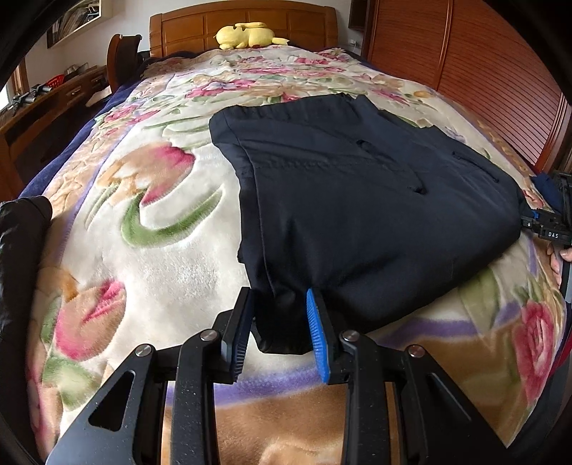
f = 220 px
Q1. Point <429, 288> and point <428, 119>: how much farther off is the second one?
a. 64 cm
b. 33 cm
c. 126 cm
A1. b

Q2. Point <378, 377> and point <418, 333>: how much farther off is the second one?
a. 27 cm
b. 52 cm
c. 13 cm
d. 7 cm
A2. d

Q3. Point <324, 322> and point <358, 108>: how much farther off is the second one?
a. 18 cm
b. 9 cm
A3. a

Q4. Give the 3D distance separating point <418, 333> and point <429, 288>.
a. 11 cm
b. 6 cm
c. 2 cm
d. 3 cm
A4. d

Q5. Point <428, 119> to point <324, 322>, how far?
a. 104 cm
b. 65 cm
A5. b

